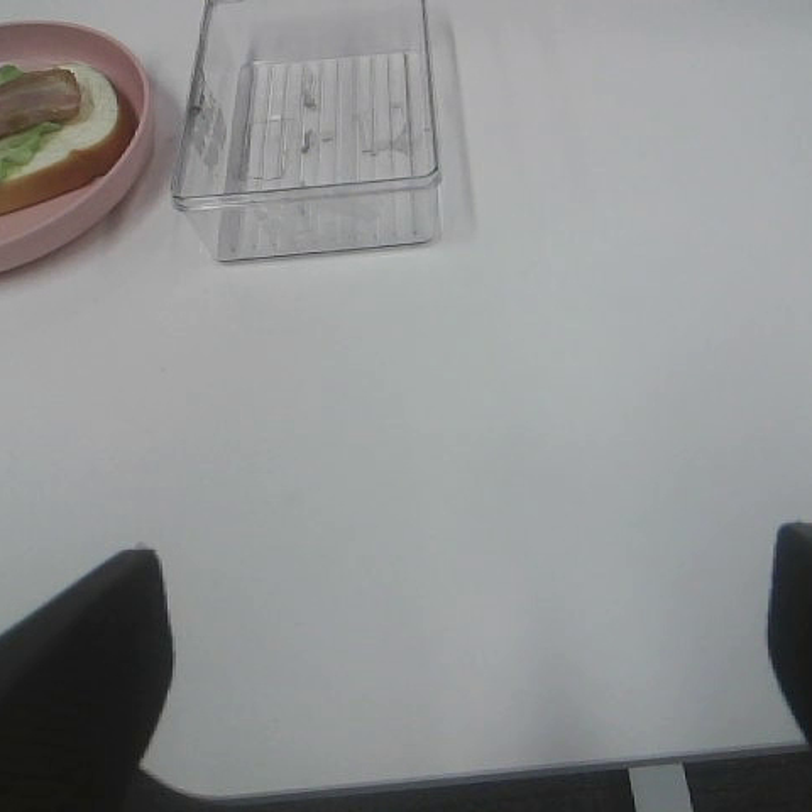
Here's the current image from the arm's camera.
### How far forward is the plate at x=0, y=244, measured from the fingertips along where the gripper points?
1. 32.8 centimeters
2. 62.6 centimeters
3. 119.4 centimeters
1.

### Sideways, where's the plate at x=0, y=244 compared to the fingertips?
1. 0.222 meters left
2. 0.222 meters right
1.

